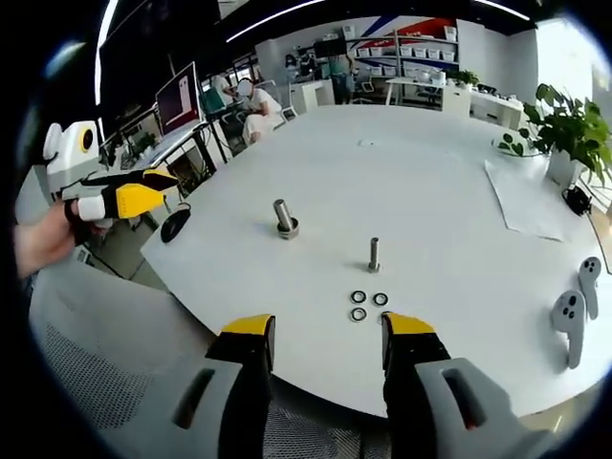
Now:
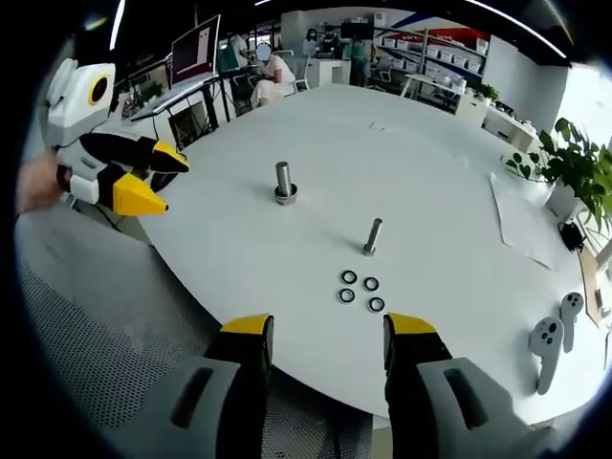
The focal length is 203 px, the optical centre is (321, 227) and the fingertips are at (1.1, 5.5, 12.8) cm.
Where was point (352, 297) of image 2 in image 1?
[363, 315]
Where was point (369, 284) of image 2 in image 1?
[378, 300]
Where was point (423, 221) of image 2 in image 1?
[423, 228]
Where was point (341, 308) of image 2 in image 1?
[354, 326]
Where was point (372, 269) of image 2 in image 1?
[379, 285]
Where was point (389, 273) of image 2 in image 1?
[396, 286]
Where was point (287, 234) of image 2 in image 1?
[294, 266]
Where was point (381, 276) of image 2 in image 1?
[389, 292]
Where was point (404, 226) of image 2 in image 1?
[404, 237]
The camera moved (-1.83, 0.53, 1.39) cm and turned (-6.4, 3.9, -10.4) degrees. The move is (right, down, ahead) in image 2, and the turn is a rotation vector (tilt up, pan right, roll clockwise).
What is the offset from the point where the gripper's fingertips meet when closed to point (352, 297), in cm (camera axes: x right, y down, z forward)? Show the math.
Same point in image 1: (363, 315)
Lens distortion: small
Without the rotation = (363, 315) rotated by (6.4, -3.9, 10.4) degrees = (334, 293)
Parallax in x = 334 - 352 = -18 px
Pixels from centre = 334 - 321 = 13 px
Depth = (focal length * move right - pixels from centre * move ahead) / parallax = (203 * (-1.83) - 13 * 1.39) / (-18) = (-371.49 - 18.07) / (-18) = -389.56 / (-18) = 21.6 cm
Right of the camera ~ 3.5 cm
Down from the camera ~ 7.8 cm
Offset = (right, down, depth) - fingertips = (3.5, 7.8, 21.6) - (1.1, 5.5, 12.8) = (2.4, 2.3, 8.8) cm
Would the fingertips close on that exact spot? no
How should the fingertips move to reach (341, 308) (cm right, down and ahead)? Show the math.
Same point in image 1: (354, 326)
Lens distortion: small
Without the rotation = (354, 326) rotated by (6.4, -3.9, 10.4) degrees = (323, 302)
Parallax in x = 323 - 341 = -18 px
Pixels from centre = 323 - 321 = 2 px
Depth = (focal length * move right - pixels from centre * move ahead) / parallax = (203 * (-1.83) - 2 * 1.39) / (-18) = (-371.49 - 2.78) / (-18) = -374.27 / (-18) = 20.8 cm
Right of the camera ~ 2.3 cm
Down from the camera ~ 8.8 cm
Offset = (right, down, depth) - fingertips = (2.3, 8.8, 20.8) - (1.1, 5.5, 12.8) = (1.2, 3.3, 8.0) cm
Would the fingertips close on that exact spot? no
